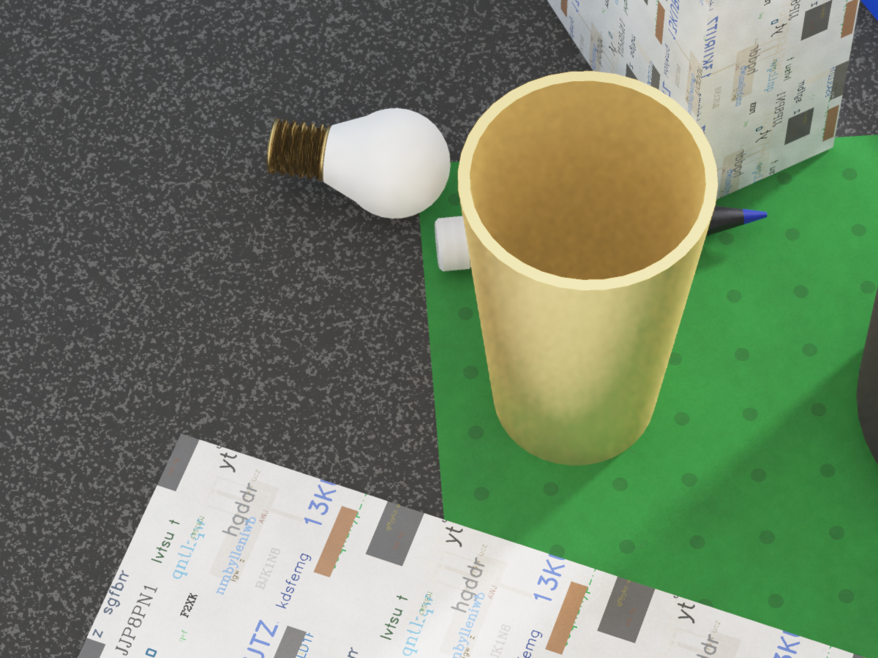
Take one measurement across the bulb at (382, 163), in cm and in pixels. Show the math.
Physical size ≈ 5.3 cm
Opposite edges: (266, 163), (449, 163)
Size in the image = 449 − 266 = 183 px
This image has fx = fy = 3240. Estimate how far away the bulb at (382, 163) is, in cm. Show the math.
Distance from the camera = focal length × physical size ÷ size in the image = 3240 × 5.3 ÷ 183 = 93.8 cm
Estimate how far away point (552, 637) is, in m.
0.888
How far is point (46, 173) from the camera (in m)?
0.965
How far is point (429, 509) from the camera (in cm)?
90.8
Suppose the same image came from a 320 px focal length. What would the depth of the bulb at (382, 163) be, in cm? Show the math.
Distance from the camera = focal length × physical size ÷ size in the image = 320 × 5.3 ÷ 183 = 9.3 cm
